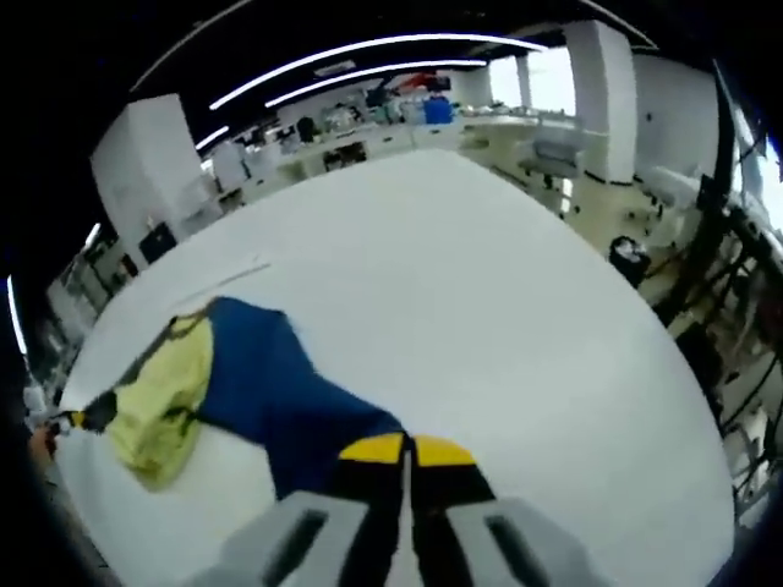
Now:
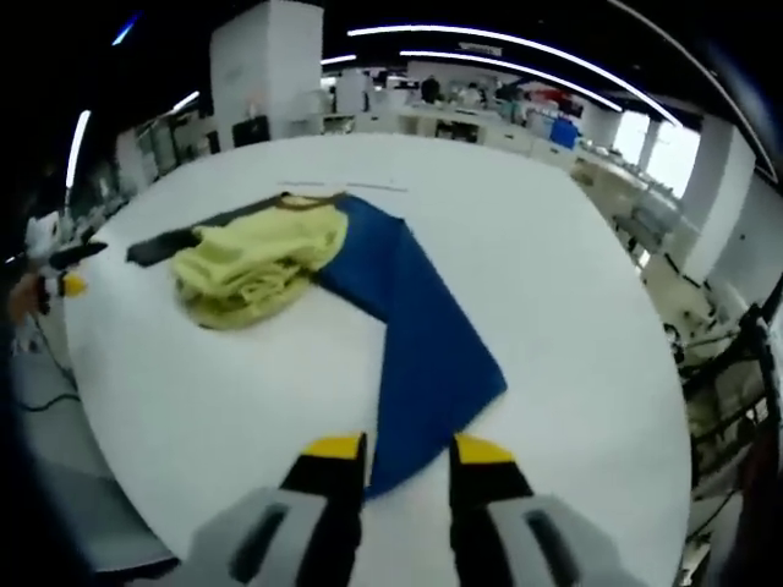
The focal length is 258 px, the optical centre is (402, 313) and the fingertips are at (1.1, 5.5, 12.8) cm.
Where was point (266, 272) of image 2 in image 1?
[159, 432]
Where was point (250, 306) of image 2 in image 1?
[163, 466]
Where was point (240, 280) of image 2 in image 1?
[146, 446]
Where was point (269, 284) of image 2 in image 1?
[166, 443]
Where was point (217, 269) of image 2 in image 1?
[130, 440]
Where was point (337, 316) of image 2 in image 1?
[229, 448]
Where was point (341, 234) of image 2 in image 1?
[208, 358]
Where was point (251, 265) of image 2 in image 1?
[147, 430]
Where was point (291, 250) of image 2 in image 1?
[169, 401]
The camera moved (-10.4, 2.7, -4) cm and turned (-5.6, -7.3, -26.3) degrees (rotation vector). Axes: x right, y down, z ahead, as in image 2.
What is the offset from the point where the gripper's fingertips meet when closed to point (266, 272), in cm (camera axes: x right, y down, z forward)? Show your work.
Same point in image 1: (159, 432)
Lens distortion: too large to triangulate
Depth ≈ 21.6 cm
Right of the camera ≈ -12.8 cm
Down from the camera ≈ -3.9 cm
From the fingertips = (right, down, depth) − fingertips = (-12.8, -3.9, 21.6) − (1.1, 5.5, 12.8) = (-13.9, -9.4, 8.8) cm
Between the fingers? no
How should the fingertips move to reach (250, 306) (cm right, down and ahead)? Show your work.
Same point in image 1: (163, 466)
Lens distortion: too large to triangulate
Depth ≈ 21.3 cm
Right of the camera ≈ -14.3 cm
Down from the camera ≈ -0.7 cm
From the fingertips = (right, down, depth) − fingertips = (-14.3, -0.7, 21.3) − (1.1, 5.5, 12.8) = (-15.4, -6.2, 8.5) cm
Between the fingers? no
